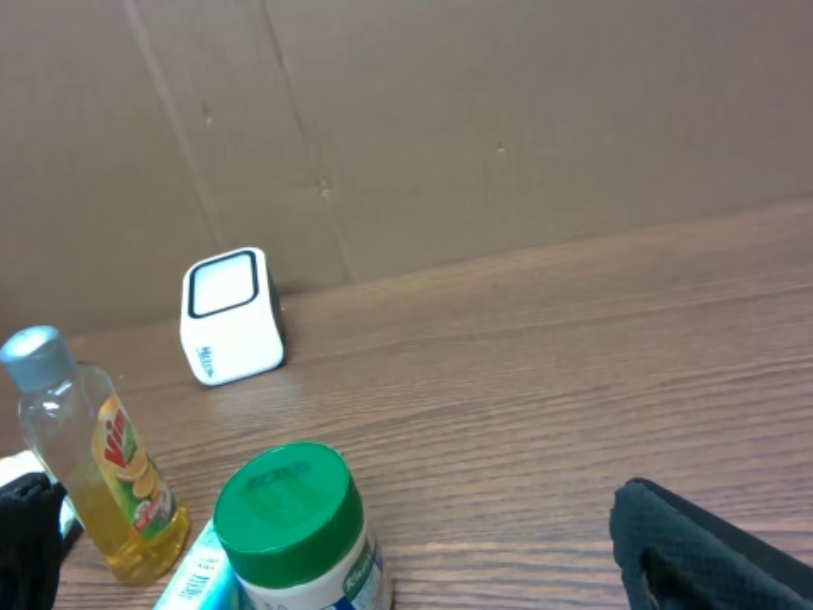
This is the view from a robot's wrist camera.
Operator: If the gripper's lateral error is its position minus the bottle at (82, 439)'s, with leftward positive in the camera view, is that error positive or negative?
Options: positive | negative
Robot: negative
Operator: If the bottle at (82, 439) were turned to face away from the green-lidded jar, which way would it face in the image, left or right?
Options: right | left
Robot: left
